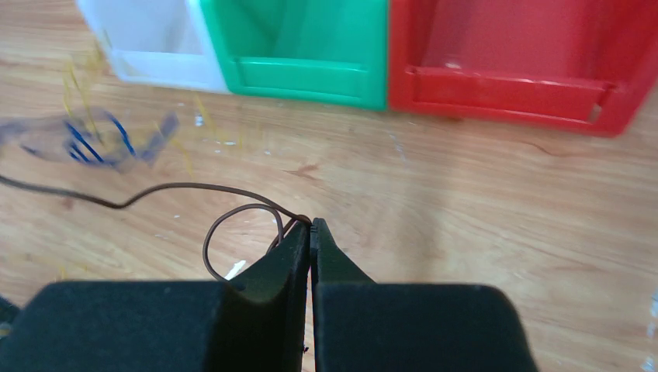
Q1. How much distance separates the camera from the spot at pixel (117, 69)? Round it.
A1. approx. 28 centimeters

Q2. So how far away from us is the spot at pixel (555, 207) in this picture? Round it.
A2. approx. 19 centimeters

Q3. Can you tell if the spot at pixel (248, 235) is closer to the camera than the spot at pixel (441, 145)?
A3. nope

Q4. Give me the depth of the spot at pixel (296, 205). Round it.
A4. approx. 25 centimeters

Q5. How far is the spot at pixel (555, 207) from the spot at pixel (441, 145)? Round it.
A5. approx. 8 centimeters

